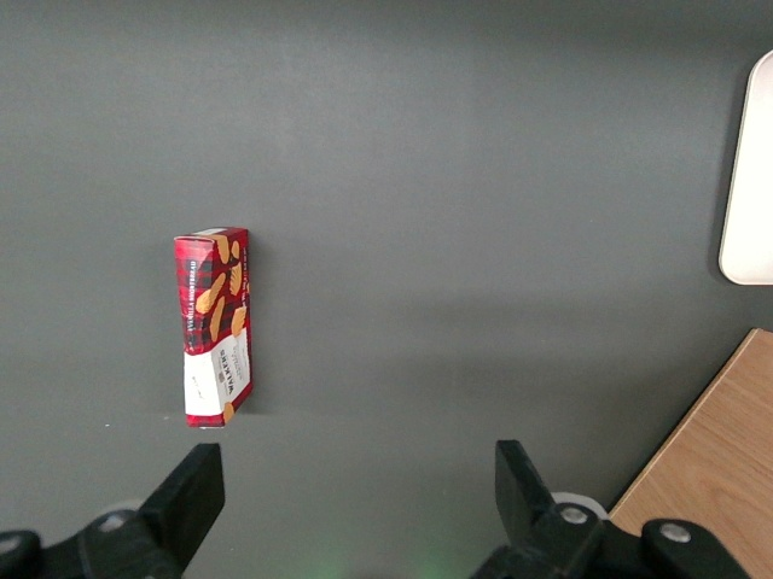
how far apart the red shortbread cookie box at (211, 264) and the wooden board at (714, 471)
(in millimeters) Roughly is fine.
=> 583
